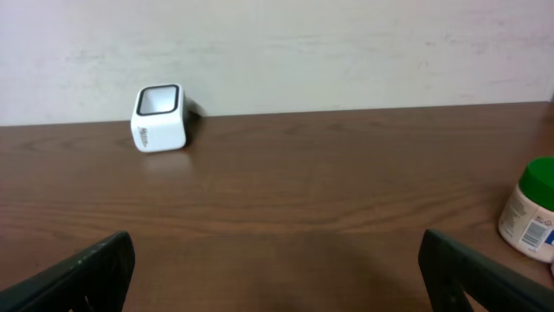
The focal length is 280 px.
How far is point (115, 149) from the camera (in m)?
0.520
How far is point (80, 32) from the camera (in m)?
0.547
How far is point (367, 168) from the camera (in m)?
0.416
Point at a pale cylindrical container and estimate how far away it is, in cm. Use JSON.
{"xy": [525, 222], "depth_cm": 26.3}
